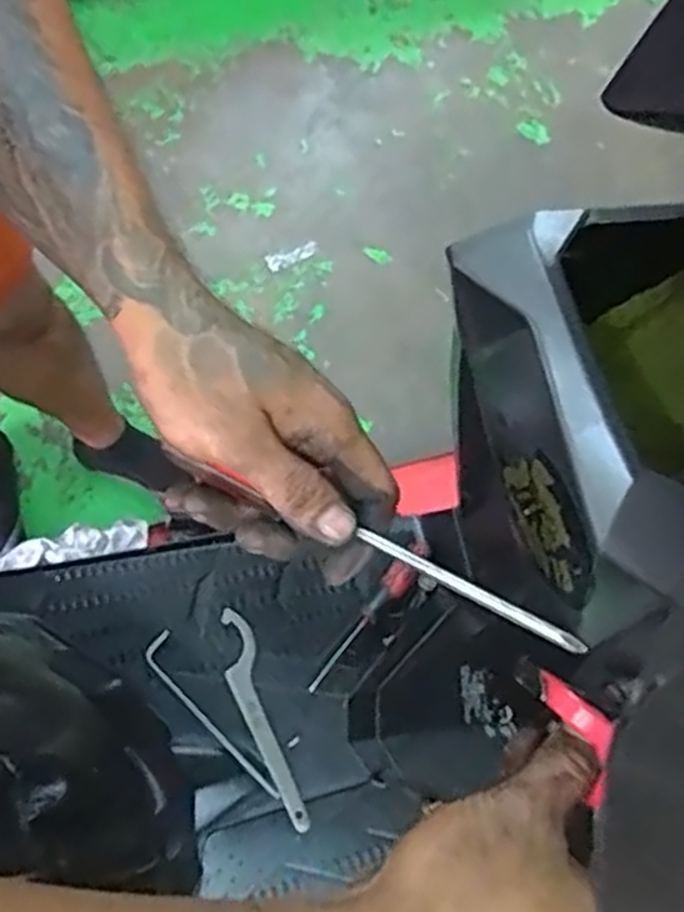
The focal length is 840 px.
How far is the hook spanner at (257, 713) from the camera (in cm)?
70.0
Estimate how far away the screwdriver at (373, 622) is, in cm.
73.5
